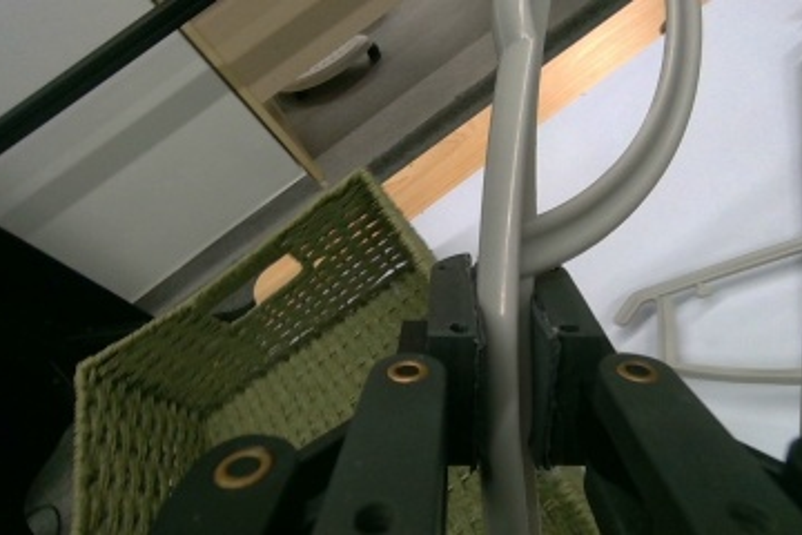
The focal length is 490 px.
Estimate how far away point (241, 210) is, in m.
1.465
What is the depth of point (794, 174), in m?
0.353
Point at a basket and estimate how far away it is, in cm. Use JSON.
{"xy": [214, 377], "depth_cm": 41.5}
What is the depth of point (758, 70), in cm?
41.5
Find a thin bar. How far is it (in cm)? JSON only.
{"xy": [61, 94], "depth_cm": 81.8}
